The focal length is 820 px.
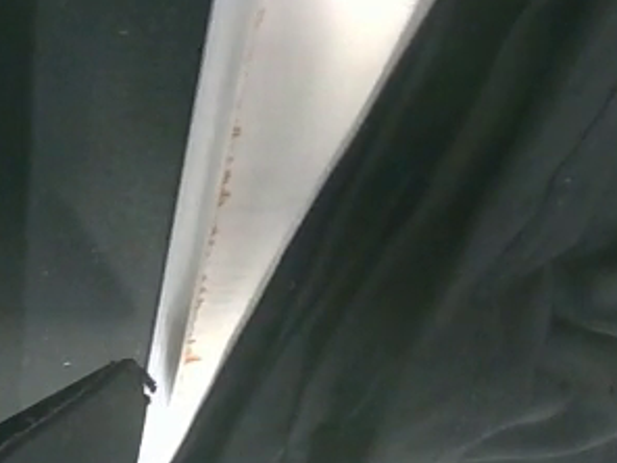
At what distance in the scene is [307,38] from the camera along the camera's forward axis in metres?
0.114

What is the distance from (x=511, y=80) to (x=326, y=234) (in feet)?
0.133

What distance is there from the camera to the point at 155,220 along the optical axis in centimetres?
14.6

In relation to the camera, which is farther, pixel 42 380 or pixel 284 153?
pixel 42 380

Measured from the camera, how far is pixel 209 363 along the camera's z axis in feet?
0.496

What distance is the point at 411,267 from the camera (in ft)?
0.430

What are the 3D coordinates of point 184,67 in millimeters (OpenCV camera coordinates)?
(-19, -25, 129)

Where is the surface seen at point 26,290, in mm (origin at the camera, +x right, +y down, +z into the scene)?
(-48, 10, 144)

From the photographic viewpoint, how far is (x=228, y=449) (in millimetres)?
156

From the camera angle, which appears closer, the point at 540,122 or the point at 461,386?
the point at 540,122

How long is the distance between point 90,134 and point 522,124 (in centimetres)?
6.5

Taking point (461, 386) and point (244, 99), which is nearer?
point (244, 99)

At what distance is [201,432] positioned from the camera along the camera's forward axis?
0.516ft

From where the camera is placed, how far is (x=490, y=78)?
11.1cm

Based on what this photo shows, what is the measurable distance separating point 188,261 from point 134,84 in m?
0.031

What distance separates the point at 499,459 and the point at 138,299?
0.085m

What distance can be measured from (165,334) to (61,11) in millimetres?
64

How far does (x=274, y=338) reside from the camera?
146 millimetres

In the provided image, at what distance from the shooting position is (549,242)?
0.445 feet

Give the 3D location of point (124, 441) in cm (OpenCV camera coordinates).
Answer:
(-3.1, 3.6, 14.0)

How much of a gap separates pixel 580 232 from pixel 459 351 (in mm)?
30
